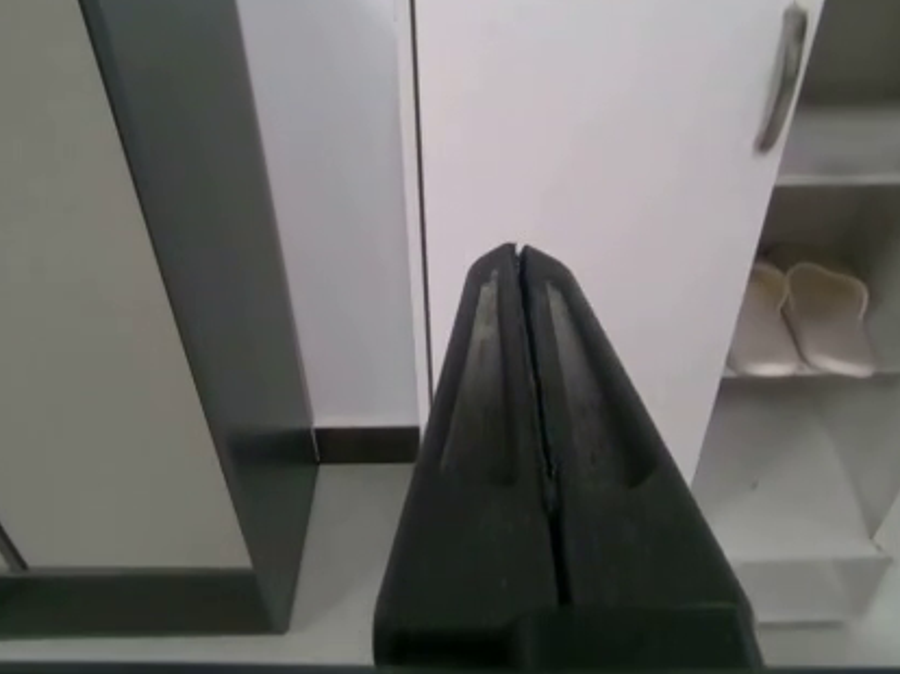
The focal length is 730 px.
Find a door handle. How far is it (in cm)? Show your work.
Position in the image: (794, 18)
Endpoints: (768, 150), (800, 8)
Apparent size = sqrt((800 - 768)**2 + (150 - 8)**2) = 146 px
Actual size ~ 8.5 cm
Depth = focal length * actual size / apparent size = 730 * 8.5 / 146 = 42.5 cm
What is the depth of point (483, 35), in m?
0.414
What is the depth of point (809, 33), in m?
0.423
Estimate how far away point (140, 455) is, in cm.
62.8
